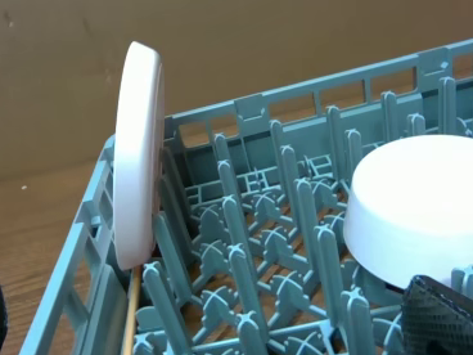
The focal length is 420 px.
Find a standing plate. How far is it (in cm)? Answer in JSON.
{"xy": [138, 152], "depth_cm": 26.2}
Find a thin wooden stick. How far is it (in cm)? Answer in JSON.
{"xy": [131, 326], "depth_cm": 30.3}
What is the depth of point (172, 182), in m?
0.386
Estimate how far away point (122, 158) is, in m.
0.259
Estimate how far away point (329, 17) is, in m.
0.572
